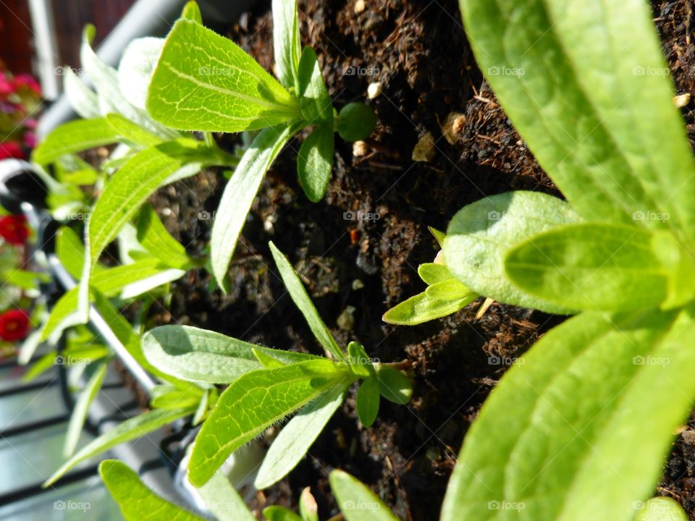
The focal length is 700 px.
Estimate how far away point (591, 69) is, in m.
0.11
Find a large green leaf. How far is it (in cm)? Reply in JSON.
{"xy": [591, 268], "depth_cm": 11.0}
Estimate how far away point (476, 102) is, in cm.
16.1
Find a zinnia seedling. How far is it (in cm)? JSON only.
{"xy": [271, 386], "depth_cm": 15.3}
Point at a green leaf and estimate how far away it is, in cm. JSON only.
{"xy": [206, 354], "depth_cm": 17.3}
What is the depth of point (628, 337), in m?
0.11
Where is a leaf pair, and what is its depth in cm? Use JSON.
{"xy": [431, 297], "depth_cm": 14.7}
